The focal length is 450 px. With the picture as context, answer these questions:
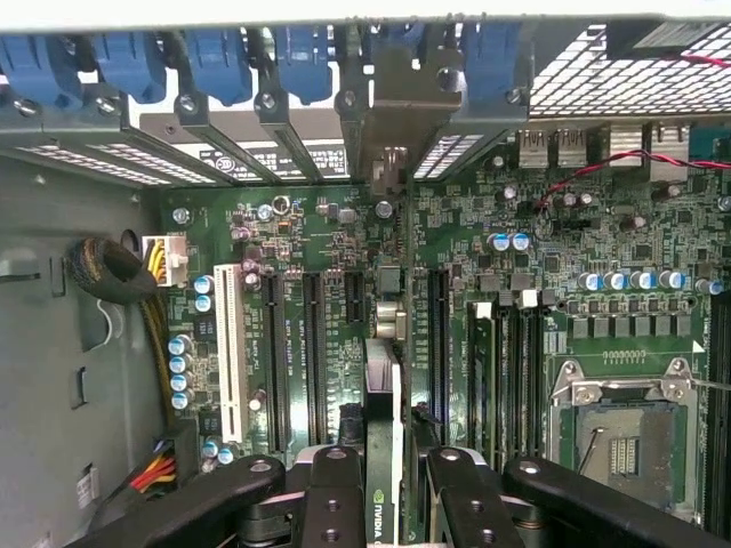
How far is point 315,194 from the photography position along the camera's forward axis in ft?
0.729

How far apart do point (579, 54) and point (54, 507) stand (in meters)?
0.219

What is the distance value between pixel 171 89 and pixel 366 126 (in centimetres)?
5.0

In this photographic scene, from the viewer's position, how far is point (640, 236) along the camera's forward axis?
8.78 inches

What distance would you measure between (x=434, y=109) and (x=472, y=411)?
16.6 cm

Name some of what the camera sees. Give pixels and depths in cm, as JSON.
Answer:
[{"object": "gpu", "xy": [379, 456], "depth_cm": 12.4}, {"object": "processor socket", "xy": [623, 429], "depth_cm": 22.8}]

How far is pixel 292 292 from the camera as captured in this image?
225 millimetres

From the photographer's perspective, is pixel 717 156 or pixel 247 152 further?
pixel 717 156

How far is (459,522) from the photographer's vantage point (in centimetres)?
7.8

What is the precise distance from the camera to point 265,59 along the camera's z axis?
0.352 ft

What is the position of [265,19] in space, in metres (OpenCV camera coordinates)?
(-0.016, -0.041, 0.071)

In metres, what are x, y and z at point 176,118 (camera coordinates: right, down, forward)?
(-0.050, -0.043, 0.120)

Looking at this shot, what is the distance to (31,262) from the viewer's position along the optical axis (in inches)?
5.73

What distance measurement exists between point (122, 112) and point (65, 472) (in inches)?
5.11

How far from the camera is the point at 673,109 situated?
176mm

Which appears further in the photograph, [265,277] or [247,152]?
[265,277]

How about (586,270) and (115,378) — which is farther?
(586,270)

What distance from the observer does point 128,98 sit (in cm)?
11.2
